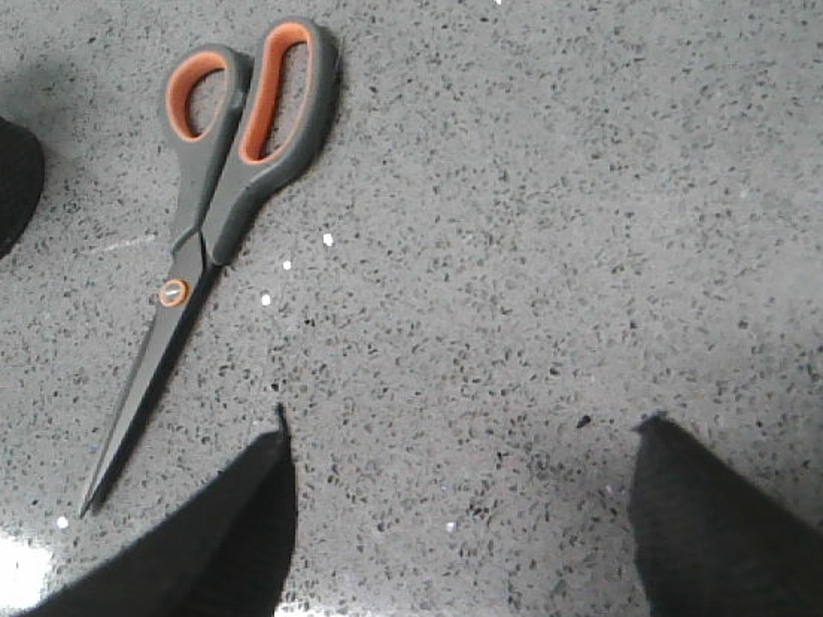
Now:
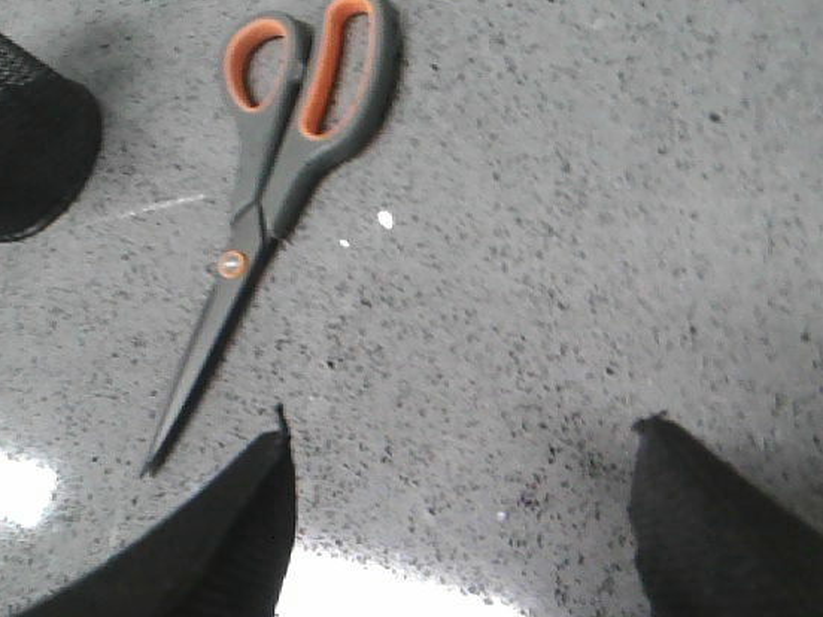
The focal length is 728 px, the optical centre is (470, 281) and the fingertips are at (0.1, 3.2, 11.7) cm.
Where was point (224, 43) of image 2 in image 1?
[166, 79]
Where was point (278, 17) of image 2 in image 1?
[218, 50]
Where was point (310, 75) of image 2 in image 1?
[250, 103]
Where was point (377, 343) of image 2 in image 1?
[322, 362]
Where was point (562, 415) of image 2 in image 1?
[508, 418]
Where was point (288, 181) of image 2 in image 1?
[229, 206]
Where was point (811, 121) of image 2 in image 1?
[737, 118]
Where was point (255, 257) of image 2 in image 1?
[197, 284]
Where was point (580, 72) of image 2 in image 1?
[515, 86]
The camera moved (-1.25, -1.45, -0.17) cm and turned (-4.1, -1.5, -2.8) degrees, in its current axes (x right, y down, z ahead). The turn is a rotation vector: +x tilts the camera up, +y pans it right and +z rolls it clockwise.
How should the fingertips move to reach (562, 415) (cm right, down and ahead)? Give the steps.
In image 1: (508, 418)
Lens distortion: small
Without the rotation = (508, 418) rotated by (4.1, 1.5, 2.8) degrees = (521, 367)
Disparity in y = 367 − 415 = -48 px
Pixels from centre = 367 − 281 = 86 px
Depth = (focal length × move down − pixels from centre × move ahead) / disparity = (728 × (-1.45) − 86 × (-0.17)) / (-48) = (-1055.6 − (-14.62)) / (-48) = -1040.98 / (-48) = 21.7 cm
Right of the camera = (x − centre x) × depth / focal length = (562 − 470) × 21.7 / 728 = 2.7 cm
Down from the camera = (y − centre y) × depth / focal length = (415 − 281) × 21.7 / 728 = 4.0 cm
From the fingertips = (right, down, depth) − fingertips = (2.7, 4.0, 21.7) − (0.1, 3.2, 11.7) = (2.6, 0.8, 10.0) cm
Is that point where the fingertips would close? no
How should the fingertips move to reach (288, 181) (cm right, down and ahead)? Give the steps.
In image 1: (229, 206)
Lens distortion: small
Without the rotation = (229, 206) rotated by (4.1, 1.5, 2.8) degrees = (253, 142)
Disparity in y = 142 − 181 = -39 px
Pixels from centre = 142 − 281 = -139 px
Depth = (focal length × move down − pixels from centre × move ahead) / disparity = (728 × (-1.45) − (-139) × (-0.17)) / (-39) = (-1055.6 − 23.63) / (-39) = -1079.23 / (-39) = 27.7 cm
Right of the camera = (x − centre x) × depth / focal length = (288 − 470) × 27.7 / 728 = -6.9 cm
Down from the camera = (y − centre y) × depth / focal length = (181 − 281) × 27.7 / 728 = -3.8 cm
From the fingertips = (right, down, depth) − fingertips = (-6.9, -3.8, 27.7) − (0.1, 3.2, 11.7) = (-7.0, -7.0, 16.0) cm
Is that point where the fingertips would close? no
